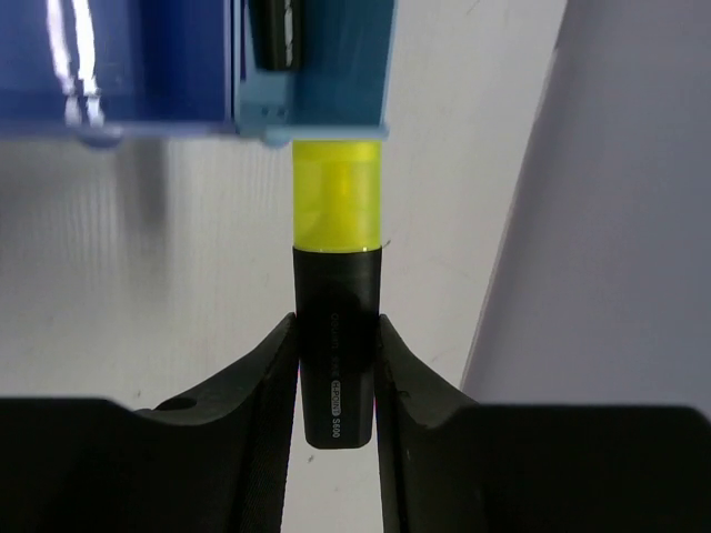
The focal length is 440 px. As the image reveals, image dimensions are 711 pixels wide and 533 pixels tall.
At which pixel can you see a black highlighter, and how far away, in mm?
(276, 33), 212 mm

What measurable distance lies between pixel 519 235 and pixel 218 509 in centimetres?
47.6

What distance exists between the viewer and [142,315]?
240 millimetres

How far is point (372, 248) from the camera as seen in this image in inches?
5.20

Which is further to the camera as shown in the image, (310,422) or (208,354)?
(208,354)

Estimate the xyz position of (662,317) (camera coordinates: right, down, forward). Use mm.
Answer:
(282, 40, 396)

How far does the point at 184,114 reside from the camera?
0.158m

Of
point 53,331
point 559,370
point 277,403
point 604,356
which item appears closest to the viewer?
point 277,403

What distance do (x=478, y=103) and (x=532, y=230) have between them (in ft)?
0.614

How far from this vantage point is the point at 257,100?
0.229 metres

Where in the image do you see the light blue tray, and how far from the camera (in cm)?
[311, 122], 18.8 cm

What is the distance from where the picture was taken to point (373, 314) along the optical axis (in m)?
0.138

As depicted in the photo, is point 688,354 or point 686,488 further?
point 688,354

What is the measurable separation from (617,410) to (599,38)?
484 mm

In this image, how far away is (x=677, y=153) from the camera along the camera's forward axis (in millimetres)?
369

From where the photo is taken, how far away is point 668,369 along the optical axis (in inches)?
15.66

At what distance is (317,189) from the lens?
0.125 metres

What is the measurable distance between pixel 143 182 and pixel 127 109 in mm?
59

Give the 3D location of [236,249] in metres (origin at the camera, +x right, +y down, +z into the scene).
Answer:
(-0.072, -0.014, 0.261)
